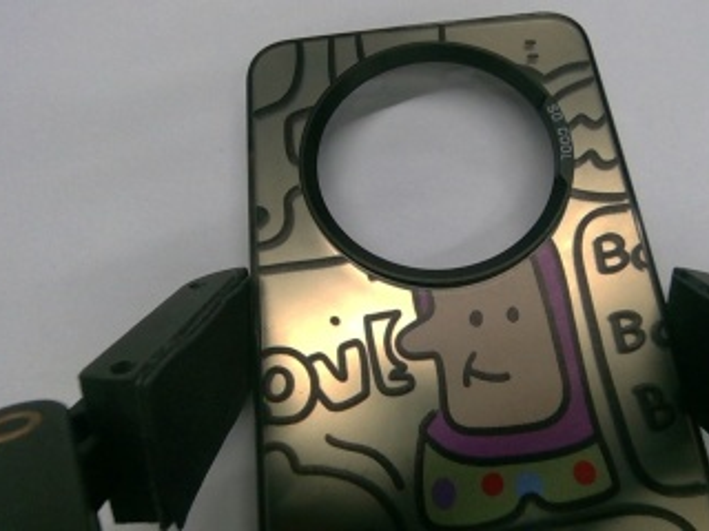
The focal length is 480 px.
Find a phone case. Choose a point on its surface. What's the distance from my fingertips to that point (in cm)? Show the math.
Where the fingertips would meet: at (449, 293), depth ≈ 11.2 cm
Phone case: at (468, 405), depth ≈ 8.6 cm
Ahead = object depth − fingertip depth = 8.6 − 11.2 = -2.6 cm
Right of the fingertips ≈ 0.1 cm
Down from the fingertips ≈ 1.9 cm
Straight-line distance = √(ahead² + right² + down²) = √((-2.6)² + 0.1² + 1.9²) = 3.2 cm
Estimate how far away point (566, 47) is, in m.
0.11
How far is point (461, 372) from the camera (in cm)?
8.8
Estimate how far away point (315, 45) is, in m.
0.11
